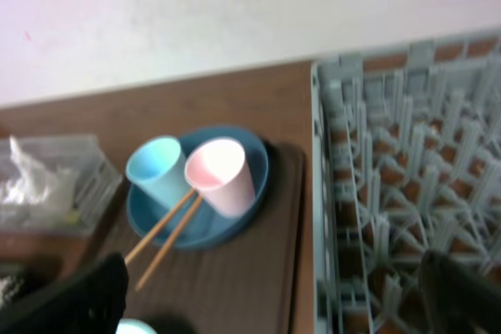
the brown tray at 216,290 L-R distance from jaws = Left by 59 mm.
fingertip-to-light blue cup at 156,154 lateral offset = Left by 154 mm.
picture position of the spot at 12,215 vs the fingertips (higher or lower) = Higher.
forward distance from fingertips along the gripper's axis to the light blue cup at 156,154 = 311 mm.
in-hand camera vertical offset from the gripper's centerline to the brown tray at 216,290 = Down by 205 mm.
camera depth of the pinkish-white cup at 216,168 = 396 mm.
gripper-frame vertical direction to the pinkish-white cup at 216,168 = Down.
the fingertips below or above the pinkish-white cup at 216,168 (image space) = Below.
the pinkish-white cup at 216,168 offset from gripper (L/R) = Left by 67 mm.
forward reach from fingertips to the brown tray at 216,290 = 184 mm.
